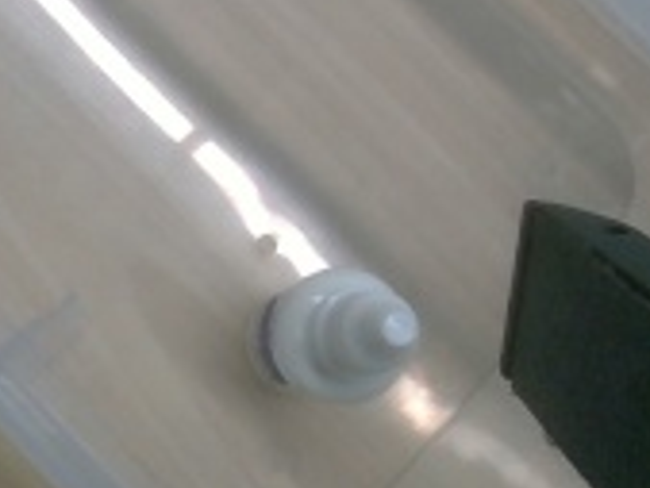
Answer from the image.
dist the small white knob near <328, 328> to the surface at <625, 105>: 15 centimetres
the small white knob near <328, 328> distance from lens: 18 centimetres
range to the surface at <225, 124>: 25 centimetres
measured depth of the surface at <625, 105>: 28 centimetres
